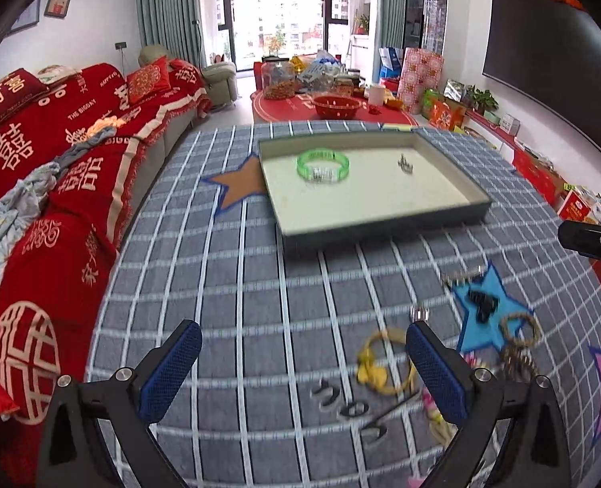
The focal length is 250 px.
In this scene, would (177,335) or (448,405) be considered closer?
(448,405)

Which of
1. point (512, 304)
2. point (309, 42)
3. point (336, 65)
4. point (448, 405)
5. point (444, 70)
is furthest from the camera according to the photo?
point (309, 42)

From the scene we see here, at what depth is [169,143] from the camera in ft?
4.319

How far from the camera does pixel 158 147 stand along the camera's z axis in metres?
1.098

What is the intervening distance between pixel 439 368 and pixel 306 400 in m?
0.114

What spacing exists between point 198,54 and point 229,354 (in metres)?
3.442

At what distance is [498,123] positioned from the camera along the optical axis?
1.474 meters

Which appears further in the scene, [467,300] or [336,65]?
[336,65]

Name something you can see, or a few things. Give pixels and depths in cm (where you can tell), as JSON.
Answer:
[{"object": "orange star", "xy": [237, 181], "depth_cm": 33.0}, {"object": "translucent green bracelet", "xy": [322, 165]}, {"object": "yellow cord ring", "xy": [385, 362]}, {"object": "shallow rectangular tray", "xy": [385, 227], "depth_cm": 23.6}]

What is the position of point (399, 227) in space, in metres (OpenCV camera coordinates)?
(0.102, -0.018, 0.242)

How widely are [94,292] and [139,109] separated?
3.985 ft

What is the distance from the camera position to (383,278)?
0.722 feet

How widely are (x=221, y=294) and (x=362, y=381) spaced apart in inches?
5.52

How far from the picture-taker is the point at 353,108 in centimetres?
71.8

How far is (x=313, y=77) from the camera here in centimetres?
104.8

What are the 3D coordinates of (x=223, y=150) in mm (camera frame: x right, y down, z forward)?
(-139, -168, 406)

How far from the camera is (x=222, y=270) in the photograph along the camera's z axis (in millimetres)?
231

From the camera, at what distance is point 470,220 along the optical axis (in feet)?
0.895
